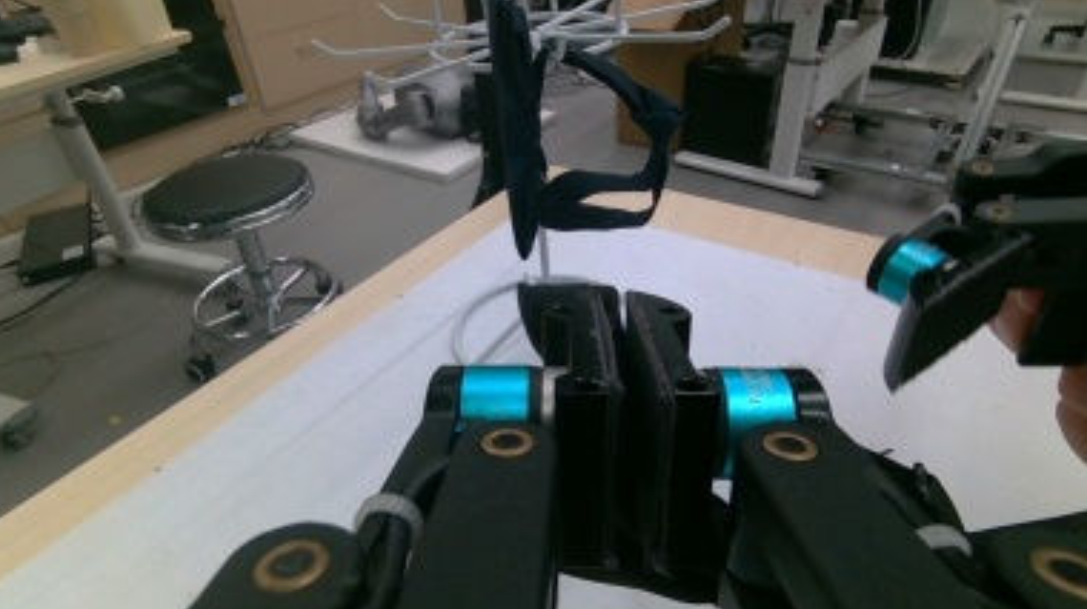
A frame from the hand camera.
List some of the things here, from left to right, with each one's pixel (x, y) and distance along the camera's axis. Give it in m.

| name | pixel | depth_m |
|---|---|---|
| black electronic box | [55, 241] | 1.874 |
| black round stool | [235, 195] | 1.193 |
| black electronic box | [730, 101] | 2.006 |

